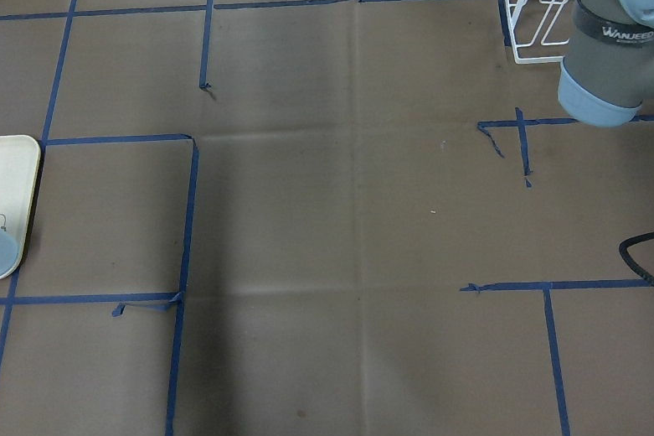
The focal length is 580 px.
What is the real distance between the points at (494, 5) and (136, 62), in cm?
59.4
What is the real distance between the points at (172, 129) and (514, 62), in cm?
54.2
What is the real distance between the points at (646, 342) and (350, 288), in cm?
38.2
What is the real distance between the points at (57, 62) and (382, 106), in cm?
54.0
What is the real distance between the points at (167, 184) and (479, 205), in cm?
45.6
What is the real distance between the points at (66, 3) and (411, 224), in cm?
70.3
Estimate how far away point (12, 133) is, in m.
0.908
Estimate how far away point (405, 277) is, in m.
0.792
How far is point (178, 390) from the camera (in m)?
0.746
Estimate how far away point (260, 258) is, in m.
0.811
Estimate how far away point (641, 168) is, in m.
0.834
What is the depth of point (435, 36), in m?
0.945
